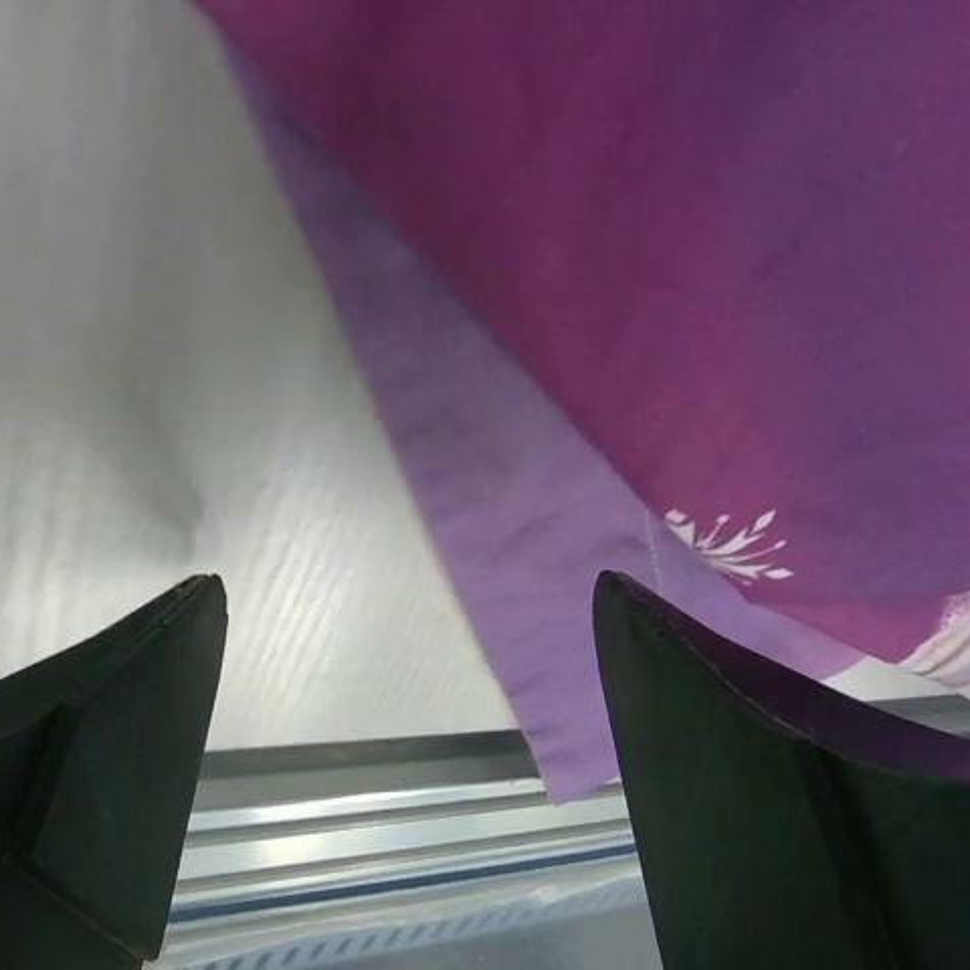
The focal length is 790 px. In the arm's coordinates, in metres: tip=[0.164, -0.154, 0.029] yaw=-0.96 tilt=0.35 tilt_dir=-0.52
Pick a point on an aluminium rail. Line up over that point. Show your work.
Aluminium rail: pixel (352, 829)
Going straight down, the gripper lands at: (386, 543)
Gap right in the image ≈ -0.012 m
Gap up in the image ≈ -0.134 m
Image right, in the arm's axes = (cos(yaw), sin(yaw)) = (cos(-0.96), sin(-0.96)) = (0.574, -0.819)
Image up, in the arm's axes = (-sin(yaw), cos(yaw)) = (0.819, 0.574)
Move = gap right · image right + gap up · image up = -0.012 · (0.574, -0.819) + (-0.134) · (0.819, 0.574) = (-0.117, -0.067) m
Goal = tip + move = (0.164, -0.154) + (-0.117, -0.067) = (0.047, -0.221) m
Distance to move = √((-0.117)² + (-0.067)²) = 0.135 m
Lined up to begin with (within 0.02 m)? 0.135 ≥ 0.02, so no
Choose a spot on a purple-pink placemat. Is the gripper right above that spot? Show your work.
Purple-pink placemat: pixel (714, 265)
Going straight down, the gripper lands at: (386, 543)
Gap right in the image ≈ 0.052 m
Gap up in the image ≈ 0.057 m
Image right, in the arm's axes = (cos(yaw), sin(yaw)) = (cos(-0.96), sin(-0.96)) = (0.574, -0.819)
Image up, in the arm's axes = (-sin(yaw), cos(yaw)) = (0.819, 0.574)
Move = gap right · image right + gap up · image up = 0.052 · (0.574, -0.819) + 0.057 · (0.819, 0.574) = (0.077, -0.010) m
Goal = tip + move = (0.164, -0.154) + (0.077, -0.010) = (0.241, -0.164) m
Distance to move = √(0.077² + (-0.010)²) = 0.078 m
Lined up (within 0.02 m)? 0.078 ≥ 0.02, so no
